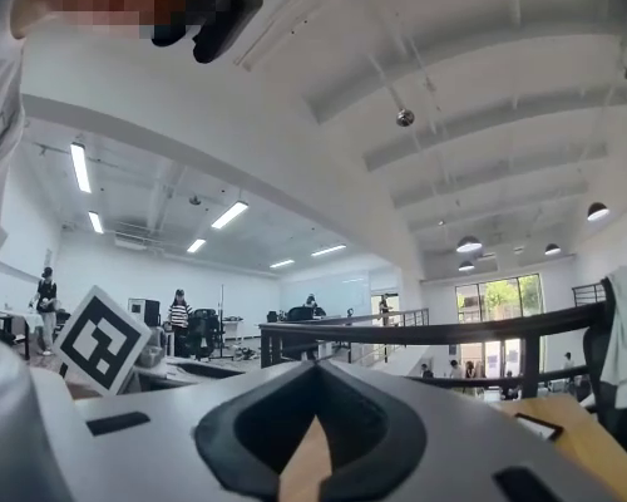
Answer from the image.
[request] I want to know how far point <370, 306> is from the camera. Roughly is fine. Answer in a sentence.
[reply] In camera coordinates, point <370, 306> has a depth of 16ft.
[request] Measured from the camera, is point <342, 131> farther than point <309, 347>?
[reply] Yes.
[request] Camera distance of point <468, 182>? Roughly is fine. Answer in a sentence.
[reply] The scene depth at point <468, 182> is 11ft.
[request] whats closer to the camera point <394, 329> or point <363, 220>
Answer in a sentence.
[reply] Of point <394, 329> and point <363, 220>, the lower depth value goes to point <394, 329>.
[request] What depth would a depth sensor at the camera report for point <213, 203>? Roughly is fine. Answer in a sentence.
[reply] Point <213, 203> is at a depth of 13ft.
